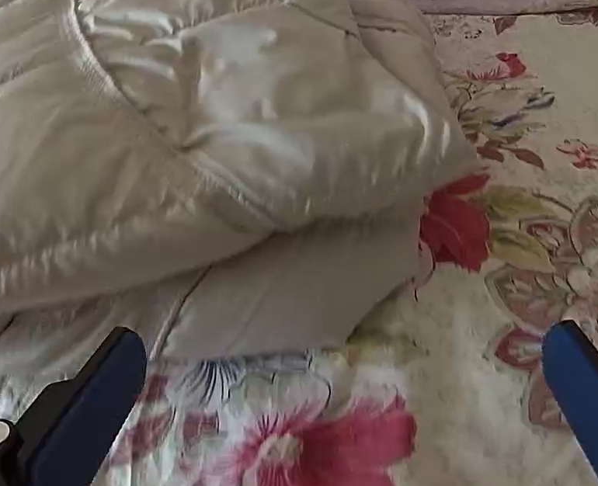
Q: How far from the surface at (553,119) is the surface at (382,135)? Use cm. No need to be exact. Just the number.
A: 15
Q: Please report the distance between the lens and the surface at (553,119). Use cm. No need to be exact. Just the number.
A: 24
Q: Tell me how far into the scene the surface at (382,135) sits, measured from the camera. Use cm. No need to be exact. Just the number.
A: 14
